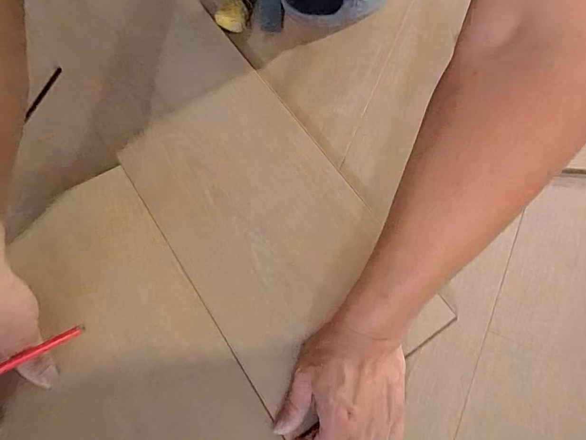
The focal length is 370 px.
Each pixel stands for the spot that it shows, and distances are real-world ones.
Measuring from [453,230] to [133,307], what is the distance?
0.317 m

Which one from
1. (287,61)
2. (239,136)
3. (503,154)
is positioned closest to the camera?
(503,154)

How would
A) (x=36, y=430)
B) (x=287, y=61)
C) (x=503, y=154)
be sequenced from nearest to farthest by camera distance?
(x=503, y=154) → (x=36, y=430) → (x=287, y=61)

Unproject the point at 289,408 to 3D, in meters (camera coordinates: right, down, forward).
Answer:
(-0.003, 0.172, 0.337)

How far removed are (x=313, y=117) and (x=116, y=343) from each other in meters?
0.334

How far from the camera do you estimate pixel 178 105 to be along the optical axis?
0.468 meters

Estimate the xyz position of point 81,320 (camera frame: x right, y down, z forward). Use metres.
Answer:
(-0.211, 0.101, 0.369)

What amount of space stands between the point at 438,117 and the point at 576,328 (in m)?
0.295

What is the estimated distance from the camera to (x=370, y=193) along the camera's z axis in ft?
1.379

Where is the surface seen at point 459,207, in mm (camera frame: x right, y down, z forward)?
(102, -8, 226)

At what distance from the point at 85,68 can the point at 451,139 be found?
509 mm

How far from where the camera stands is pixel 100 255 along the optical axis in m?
0.403

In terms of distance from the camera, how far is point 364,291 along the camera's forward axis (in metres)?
0.306

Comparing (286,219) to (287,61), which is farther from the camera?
(287,61)

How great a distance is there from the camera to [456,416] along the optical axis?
0.356 m

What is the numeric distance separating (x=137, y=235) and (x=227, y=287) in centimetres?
11.9

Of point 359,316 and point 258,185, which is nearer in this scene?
point 359,316

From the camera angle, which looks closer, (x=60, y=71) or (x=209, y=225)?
(x=209, y=225)

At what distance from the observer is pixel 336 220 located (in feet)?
1.324

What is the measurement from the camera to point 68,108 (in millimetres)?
493

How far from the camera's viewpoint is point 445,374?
366 mm

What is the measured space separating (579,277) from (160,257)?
0.444 meters

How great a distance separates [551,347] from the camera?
367 millimetres
